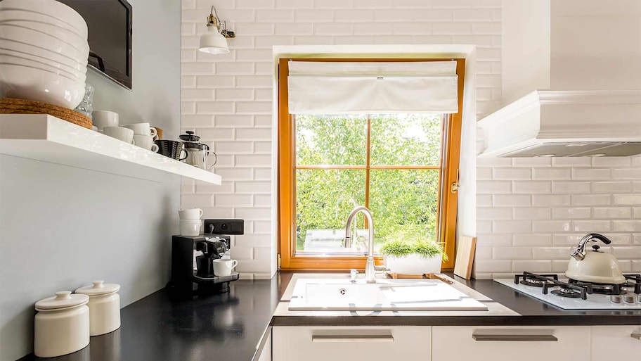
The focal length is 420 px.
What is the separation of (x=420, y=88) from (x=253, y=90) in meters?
0.97

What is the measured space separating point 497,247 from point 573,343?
726mm

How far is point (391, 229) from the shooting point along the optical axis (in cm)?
255

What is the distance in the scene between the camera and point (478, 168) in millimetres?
2311

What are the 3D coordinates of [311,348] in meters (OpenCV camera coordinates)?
(-0.04, 0.65, 1.60)

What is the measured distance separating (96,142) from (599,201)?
247 cm

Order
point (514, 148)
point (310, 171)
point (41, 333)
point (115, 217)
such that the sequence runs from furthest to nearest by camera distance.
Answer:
1. point (310, 171)
2. point (514, 148)
3. point (115, 217)
4. point (41, 333)

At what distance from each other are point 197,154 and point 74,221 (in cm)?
57

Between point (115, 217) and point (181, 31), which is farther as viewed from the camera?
point (181, 31)

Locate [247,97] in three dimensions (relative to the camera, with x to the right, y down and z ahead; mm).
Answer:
(-411, -464, 2322)

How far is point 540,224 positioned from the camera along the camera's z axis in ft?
7.54

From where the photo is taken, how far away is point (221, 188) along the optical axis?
2.32m

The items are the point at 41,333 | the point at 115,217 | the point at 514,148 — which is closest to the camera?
the point at 41,333

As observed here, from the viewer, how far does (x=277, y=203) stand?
256 cm

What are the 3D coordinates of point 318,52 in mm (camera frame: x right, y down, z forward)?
(-10, -755, 2449)

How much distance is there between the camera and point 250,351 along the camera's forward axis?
1168mm

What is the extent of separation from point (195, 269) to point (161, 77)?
0.95m

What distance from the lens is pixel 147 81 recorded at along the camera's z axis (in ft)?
6.19

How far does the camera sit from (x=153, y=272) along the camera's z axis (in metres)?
1.90

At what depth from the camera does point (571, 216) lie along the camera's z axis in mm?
2301

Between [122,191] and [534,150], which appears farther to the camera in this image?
[534,150]

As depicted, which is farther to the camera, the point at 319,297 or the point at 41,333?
the point at 319,297

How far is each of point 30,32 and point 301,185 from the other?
182 centimetres
